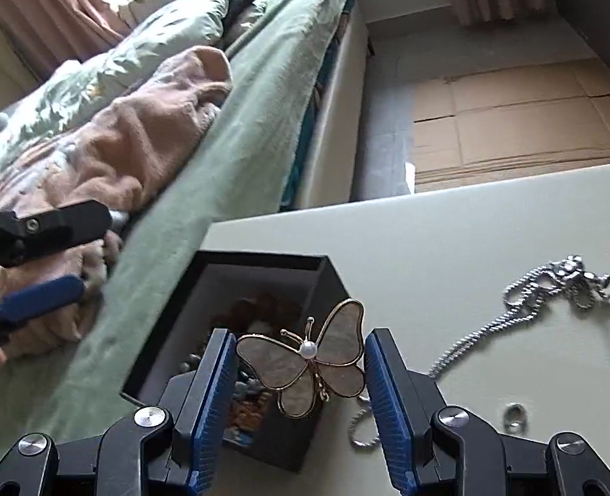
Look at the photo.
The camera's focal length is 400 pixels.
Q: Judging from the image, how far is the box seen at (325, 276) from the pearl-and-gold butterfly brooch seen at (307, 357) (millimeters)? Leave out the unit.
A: 94
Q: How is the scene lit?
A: Soft, fairly dim indoor light
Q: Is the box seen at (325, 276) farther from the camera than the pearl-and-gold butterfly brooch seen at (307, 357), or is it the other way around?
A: box
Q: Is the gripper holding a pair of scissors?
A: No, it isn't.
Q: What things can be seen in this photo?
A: A butterfly ornament between gripper jaws, an open dark box, a silver chain, a small ring-like item, a white tabletop, a bed with covers, and cardboard on the floor.
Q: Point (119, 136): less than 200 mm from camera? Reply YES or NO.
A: NO
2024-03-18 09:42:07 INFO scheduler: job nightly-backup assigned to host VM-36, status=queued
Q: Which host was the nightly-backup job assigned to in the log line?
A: VM-36
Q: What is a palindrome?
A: A palindrome is a word or phrase that reads the same forwards and backwards, such as "level".
